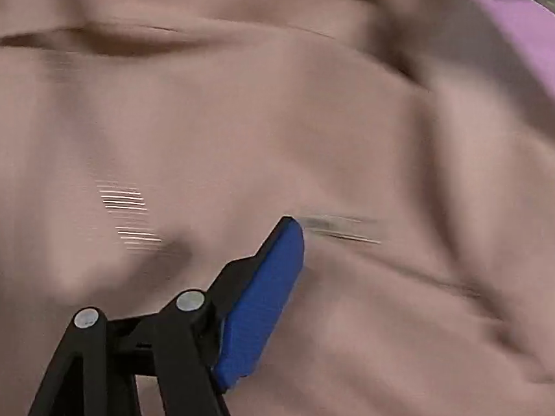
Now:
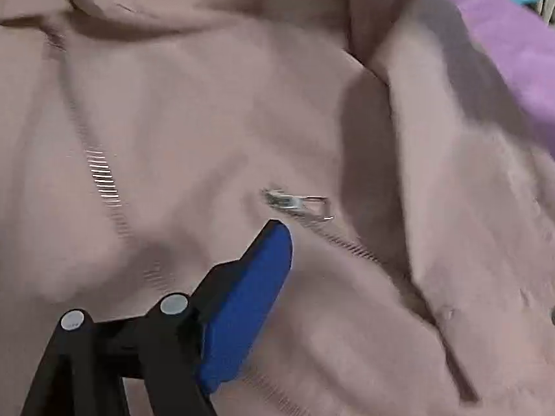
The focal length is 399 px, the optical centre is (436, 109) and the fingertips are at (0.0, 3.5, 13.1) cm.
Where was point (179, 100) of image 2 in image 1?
[199, 115]
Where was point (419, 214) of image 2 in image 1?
[467, 228]
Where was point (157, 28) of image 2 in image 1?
[173, 42]
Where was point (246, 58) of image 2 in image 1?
[271, 70]
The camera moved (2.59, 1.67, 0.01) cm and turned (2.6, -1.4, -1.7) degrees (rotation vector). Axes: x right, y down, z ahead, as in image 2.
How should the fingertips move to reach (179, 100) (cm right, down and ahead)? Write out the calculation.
Match in image 1: (199, 115)
Lens distortion: too large to triangulate
Depth by eye ≈ 16.5 cm
Right of the camera ≈ -12.5 cm
Down from the camera ≈ -0.4 cm
Offset = (right, down, depth) - fingertips = (-12.5, -0.4, 16.5) - (0.0, 3.5, 13.1) = (-12.5, -3.9, 3.4) cm
Between the fingers? no
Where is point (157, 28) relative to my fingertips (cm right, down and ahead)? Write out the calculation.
Match in image 1: (173, 42)
Lens distortion: too large to triangulate
Depth by eye ≈ 17.4 cm
Right of the camera ≈ -15.2 cm
Down from the camera ≈ -4.4 cm
Offset = (right, down, depth) - fingertips = (-15.2, -4.4, 17.4) - (0.0, 3.5, 13.1) = (-15.2, -7.9, 4.3) cm
Between the fingers? no
